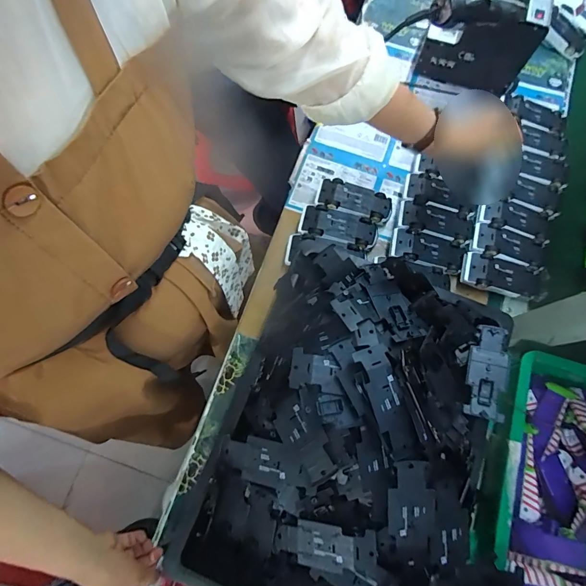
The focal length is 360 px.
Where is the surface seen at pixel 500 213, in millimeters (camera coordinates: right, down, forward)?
(348, -134, 609)

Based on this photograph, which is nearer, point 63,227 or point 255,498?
point 63,227

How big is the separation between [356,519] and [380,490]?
0.069 meters

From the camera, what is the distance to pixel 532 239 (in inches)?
23.67

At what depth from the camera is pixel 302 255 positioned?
51.0 centimetres

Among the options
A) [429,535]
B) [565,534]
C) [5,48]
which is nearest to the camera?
[5,48]

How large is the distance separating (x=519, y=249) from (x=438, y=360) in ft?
0.922

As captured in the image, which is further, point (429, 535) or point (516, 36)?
point (516, 36)

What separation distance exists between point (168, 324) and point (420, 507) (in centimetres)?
32.9

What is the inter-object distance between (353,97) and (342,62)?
3.7 centimetres

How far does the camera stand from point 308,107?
0.442 meters

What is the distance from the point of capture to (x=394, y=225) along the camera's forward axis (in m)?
0.630

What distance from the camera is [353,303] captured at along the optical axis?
467mm

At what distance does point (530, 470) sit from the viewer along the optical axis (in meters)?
0.474

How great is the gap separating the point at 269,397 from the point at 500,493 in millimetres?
306

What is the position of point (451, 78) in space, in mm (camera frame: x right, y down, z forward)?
(307, -416, 704)

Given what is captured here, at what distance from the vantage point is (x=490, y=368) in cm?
46.9

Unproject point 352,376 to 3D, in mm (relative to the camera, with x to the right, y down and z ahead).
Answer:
(68, 96, 418)

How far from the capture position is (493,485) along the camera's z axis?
17.94 inches

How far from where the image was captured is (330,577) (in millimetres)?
403

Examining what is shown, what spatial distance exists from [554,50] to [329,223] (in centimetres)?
62.6

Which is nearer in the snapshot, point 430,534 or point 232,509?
point 430,534

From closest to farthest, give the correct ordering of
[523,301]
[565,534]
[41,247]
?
[41,247] < [565,534] < [523,301]
